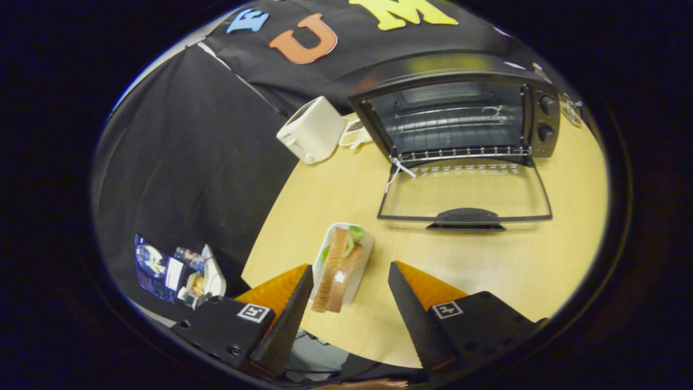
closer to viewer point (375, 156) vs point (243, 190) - point (375, 156)
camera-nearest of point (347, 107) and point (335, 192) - point (335, 192)
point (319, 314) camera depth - 10in
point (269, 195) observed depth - 33in
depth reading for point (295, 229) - 16in
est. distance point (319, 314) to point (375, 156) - 16in
